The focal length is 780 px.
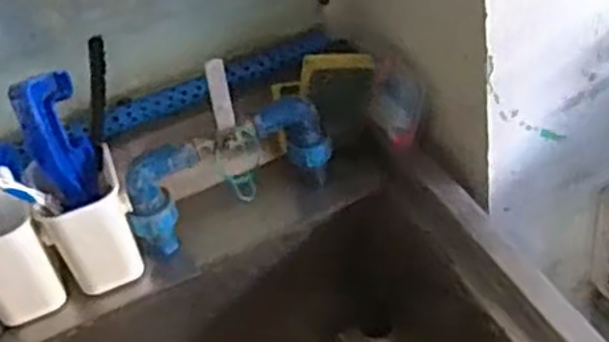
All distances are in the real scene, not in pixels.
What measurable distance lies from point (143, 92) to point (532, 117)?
1.288 ft

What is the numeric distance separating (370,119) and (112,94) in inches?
10.30

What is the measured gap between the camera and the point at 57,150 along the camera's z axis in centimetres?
69.1

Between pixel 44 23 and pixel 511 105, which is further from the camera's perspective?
pixel 44 23

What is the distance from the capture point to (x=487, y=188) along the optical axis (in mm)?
749

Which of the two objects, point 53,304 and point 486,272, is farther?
point 53,304

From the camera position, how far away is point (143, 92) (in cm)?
81.7

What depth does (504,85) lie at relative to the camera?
0.67 meters

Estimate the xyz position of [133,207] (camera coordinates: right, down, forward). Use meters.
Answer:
(-0.153, 0.031, 0.731)

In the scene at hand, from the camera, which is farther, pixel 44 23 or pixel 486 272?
pixel 44 23

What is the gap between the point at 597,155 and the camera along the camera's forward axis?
2.584 ft

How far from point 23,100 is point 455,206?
0.39 m

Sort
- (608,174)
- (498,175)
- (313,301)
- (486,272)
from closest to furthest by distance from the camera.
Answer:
(486,272) < (498,175) < (608,174) < (313,301)

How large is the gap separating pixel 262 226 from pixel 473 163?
0.22m

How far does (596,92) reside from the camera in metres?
0.73

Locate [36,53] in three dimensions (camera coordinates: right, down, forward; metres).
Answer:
(-0.259, -0.116, 0.786)

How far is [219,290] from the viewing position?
785mm

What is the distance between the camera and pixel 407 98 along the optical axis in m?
0.76

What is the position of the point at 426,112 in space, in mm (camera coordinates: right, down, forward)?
(122, -59, 763)

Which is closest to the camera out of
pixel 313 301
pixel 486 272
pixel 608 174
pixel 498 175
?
pixel 486 272

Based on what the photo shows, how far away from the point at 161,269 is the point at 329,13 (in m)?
0.32

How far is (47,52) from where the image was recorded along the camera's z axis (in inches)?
30.97

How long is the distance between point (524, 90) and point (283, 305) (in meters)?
0.45
